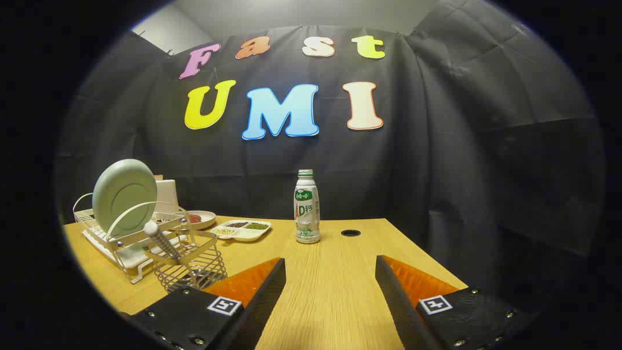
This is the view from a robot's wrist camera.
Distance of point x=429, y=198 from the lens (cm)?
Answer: about 66.2 cm
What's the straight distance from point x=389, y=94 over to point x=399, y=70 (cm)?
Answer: about 20.6 cm
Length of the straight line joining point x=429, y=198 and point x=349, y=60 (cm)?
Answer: about 86.7 cm
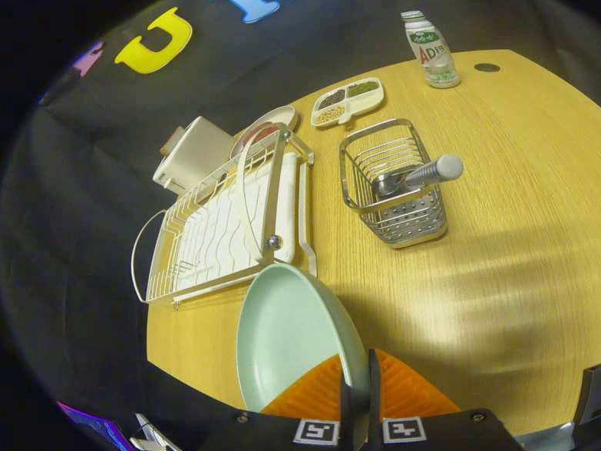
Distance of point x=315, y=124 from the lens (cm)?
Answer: about 46.1 cm
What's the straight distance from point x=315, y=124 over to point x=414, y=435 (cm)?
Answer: about 51.4 cm
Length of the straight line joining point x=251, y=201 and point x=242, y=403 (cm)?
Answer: about 37.4 cm
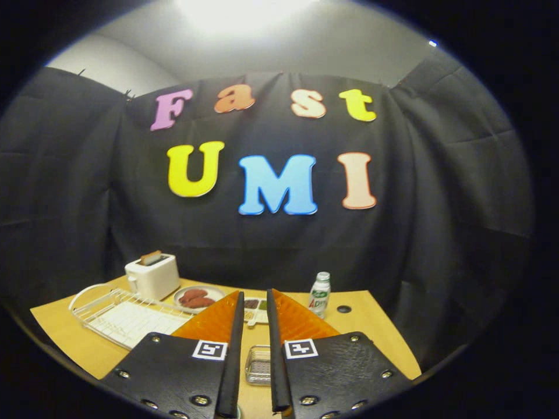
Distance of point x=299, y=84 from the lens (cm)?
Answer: about 82.0 cm
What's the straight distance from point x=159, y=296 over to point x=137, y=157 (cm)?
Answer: about 83.2 cm
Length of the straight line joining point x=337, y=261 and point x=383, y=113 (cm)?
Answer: about 93.0 cm
